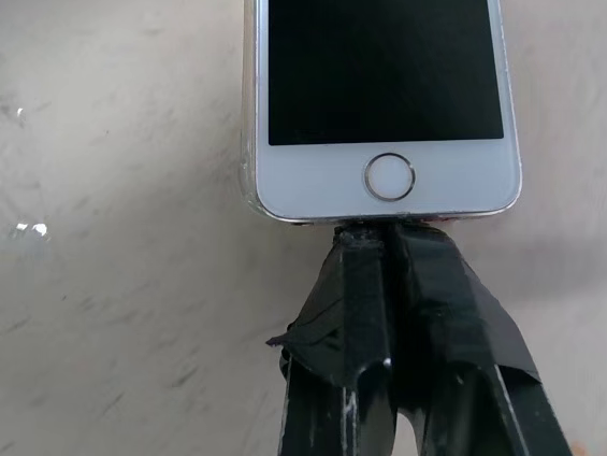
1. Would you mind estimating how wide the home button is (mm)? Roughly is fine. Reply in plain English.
It's about 10 millimetres across.
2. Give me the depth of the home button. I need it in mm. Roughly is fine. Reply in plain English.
It's about 89 millimetres away.
